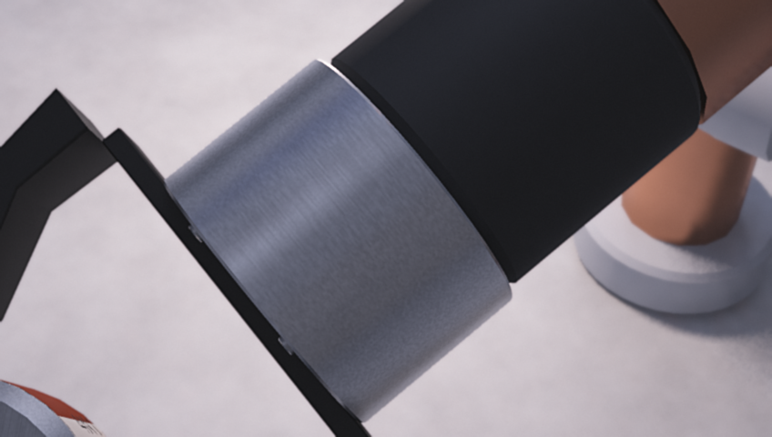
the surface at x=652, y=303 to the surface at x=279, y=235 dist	0.481 metres
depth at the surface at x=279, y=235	0.258 metres
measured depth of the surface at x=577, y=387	0.670 metres
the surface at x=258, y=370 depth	0.676 metres
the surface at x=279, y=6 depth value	0.916 metres
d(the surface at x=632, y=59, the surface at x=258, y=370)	0.444 metres
